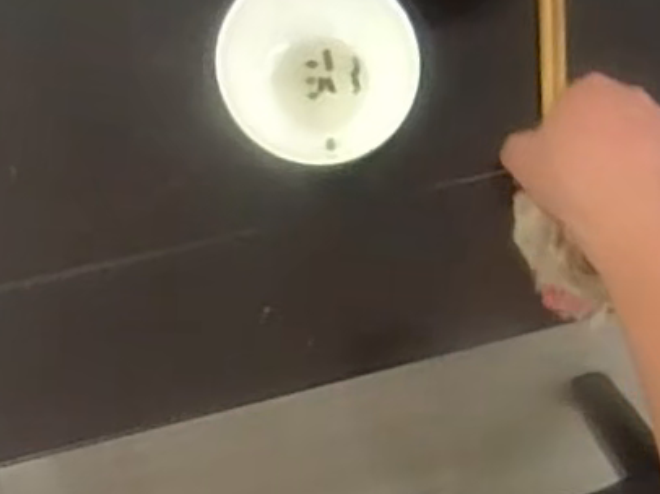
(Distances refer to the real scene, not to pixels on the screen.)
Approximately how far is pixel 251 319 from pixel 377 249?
0.089 meters

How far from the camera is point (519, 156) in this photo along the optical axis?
554 millimetres

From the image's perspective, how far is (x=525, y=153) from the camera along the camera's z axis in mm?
544

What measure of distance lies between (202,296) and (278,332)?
5.1cm

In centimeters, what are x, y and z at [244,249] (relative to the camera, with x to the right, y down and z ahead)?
(-5.1, 0.3, 61.5)

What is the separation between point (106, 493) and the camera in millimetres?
1377

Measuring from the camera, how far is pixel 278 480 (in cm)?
139.2

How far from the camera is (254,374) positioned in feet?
2.026

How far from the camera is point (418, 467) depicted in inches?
53.30

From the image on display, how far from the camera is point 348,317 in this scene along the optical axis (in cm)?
61.1

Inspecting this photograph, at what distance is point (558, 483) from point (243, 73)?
2.809ft

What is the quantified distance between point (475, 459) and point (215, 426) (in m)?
0.365

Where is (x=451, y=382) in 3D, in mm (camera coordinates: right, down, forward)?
(167, 188, 1348)

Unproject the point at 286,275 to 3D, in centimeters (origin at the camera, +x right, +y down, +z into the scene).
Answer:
(-2.6, 1.8, 61.5)

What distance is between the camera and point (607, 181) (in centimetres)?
48.1

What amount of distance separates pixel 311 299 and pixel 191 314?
0.073 m

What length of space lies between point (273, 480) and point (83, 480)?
25.5 centimetres

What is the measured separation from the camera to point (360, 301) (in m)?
0.611
